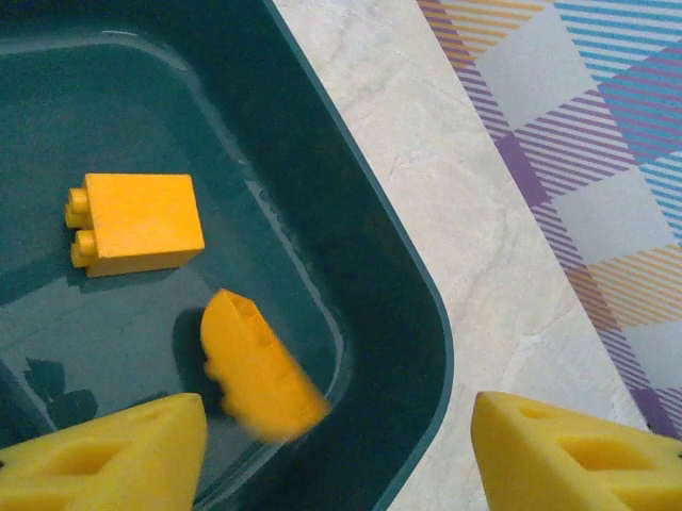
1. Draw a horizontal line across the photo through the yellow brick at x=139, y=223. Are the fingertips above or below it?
below
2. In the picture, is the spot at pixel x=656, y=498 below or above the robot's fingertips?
below
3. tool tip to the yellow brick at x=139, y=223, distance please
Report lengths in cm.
10.8 cm
